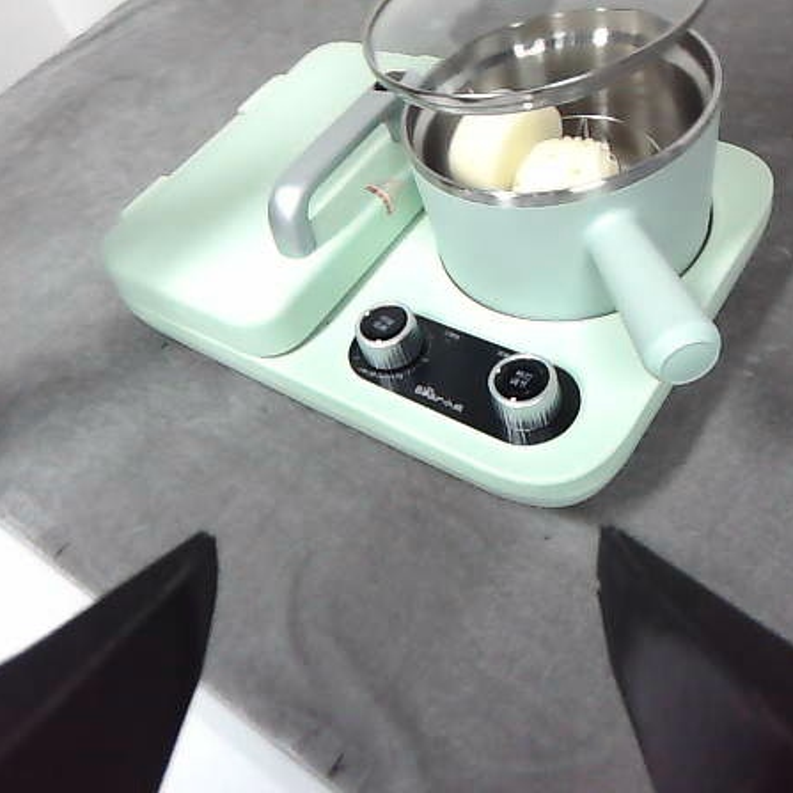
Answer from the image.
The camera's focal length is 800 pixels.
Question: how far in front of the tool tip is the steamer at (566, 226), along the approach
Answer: 10.2 in

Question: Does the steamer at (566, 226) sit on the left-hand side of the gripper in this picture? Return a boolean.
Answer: false

